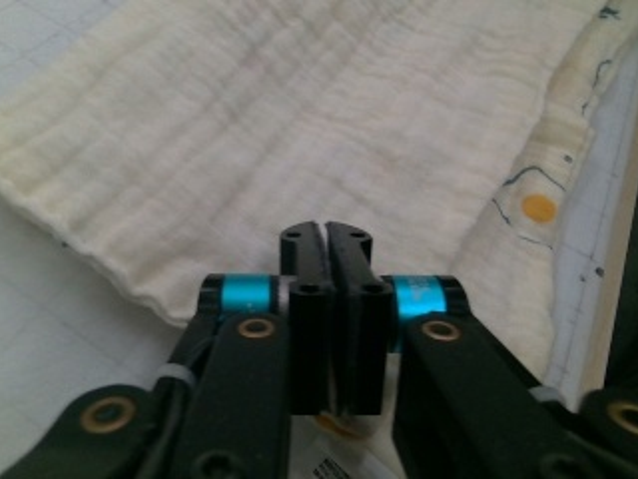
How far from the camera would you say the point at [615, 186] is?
roughly 160 mm
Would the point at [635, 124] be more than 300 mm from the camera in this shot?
no
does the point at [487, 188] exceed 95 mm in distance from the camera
yes
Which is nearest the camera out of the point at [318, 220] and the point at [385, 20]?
the point at [318, 220]
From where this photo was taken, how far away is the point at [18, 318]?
roughly 98 mm
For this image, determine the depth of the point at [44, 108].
roughly 99 mm
